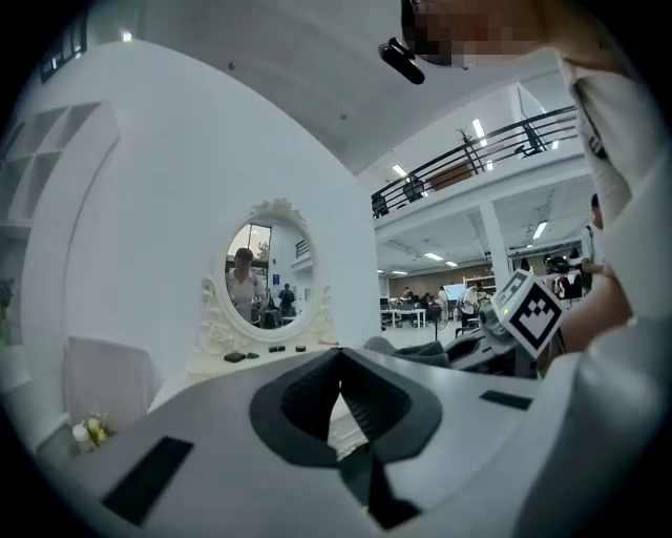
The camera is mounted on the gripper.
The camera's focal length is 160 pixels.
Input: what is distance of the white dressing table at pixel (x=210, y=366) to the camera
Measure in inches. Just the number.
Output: 16.6
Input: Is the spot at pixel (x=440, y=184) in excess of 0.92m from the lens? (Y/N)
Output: Y.
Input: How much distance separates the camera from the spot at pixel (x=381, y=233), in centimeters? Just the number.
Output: 309.5
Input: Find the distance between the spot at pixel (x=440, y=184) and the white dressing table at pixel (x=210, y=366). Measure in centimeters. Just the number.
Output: 328.2
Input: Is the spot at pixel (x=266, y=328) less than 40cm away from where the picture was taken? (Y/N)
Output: N.
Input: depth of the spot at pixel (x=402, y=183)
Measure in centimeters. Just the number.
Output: 296.7
